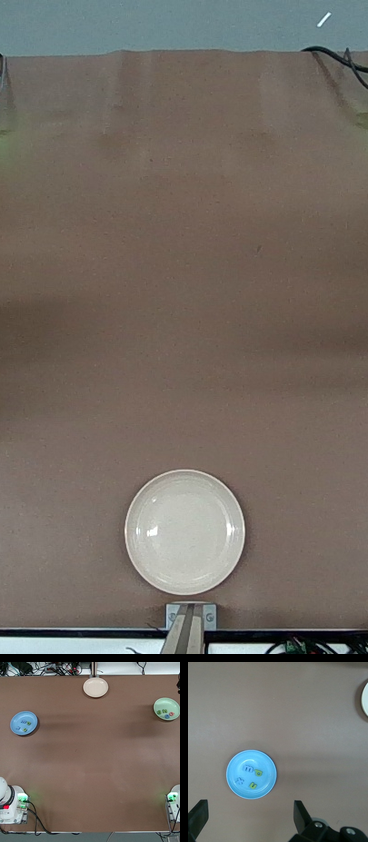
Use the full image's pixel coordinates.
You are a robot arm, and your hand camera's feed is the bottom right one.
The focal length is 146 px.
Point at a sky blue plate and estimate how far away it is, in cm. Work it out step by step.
Location: (259, 759)
Opposite edges: (226, 774), (276, 774)
Apparent size = 276 - 226 = 50 px
True size ≈ 20.1 cm
Distance = focal length * true size / apparent size = 146 * 20.1 / 50 = 58.7 cm
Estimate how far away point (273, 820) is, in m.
0.623
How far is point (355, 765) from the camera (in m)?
0.622
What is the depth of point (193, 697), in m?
0.575
